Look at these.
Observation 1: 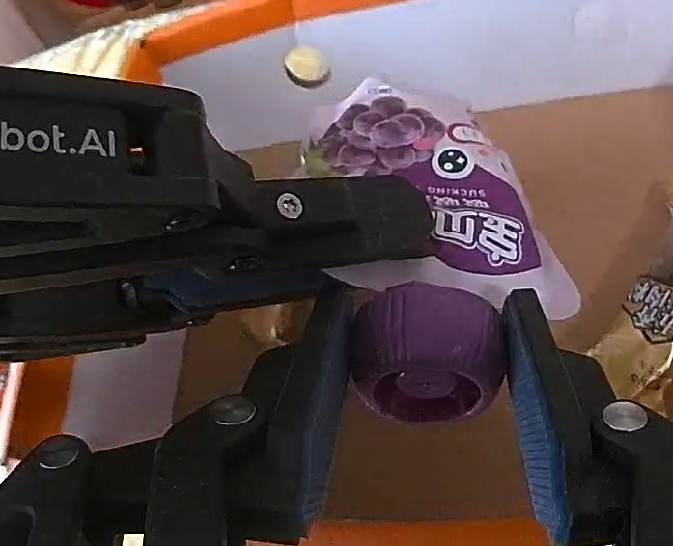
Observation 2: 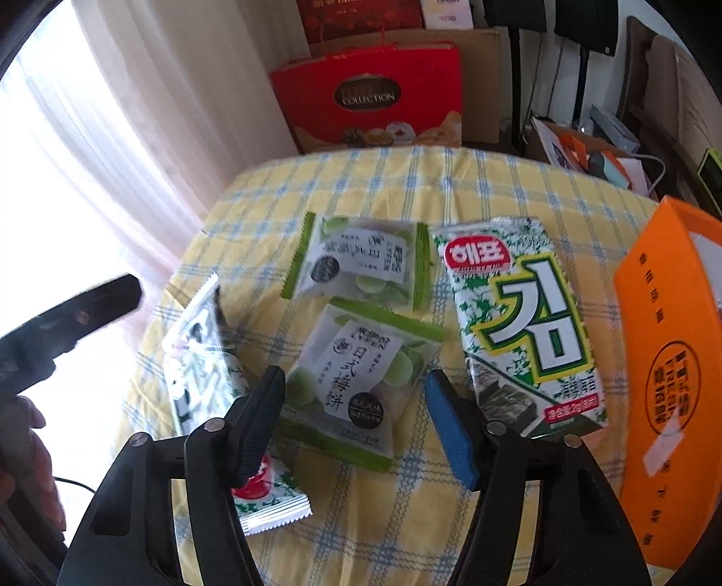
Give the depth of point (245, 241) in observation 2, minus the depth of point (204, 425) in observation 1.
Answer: 0.130m.
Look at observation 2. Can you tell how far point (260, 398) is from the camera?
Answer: About 0.087m.
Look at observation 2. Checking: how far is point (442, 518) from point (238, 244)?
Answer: About 0.231m.
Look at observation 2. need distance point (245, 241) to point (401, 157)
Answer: About 0.150m.
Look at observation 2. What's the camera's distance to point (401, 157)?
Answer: About 0.214m.
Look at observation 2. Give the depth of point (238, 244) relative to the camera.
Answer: About 0.213m.
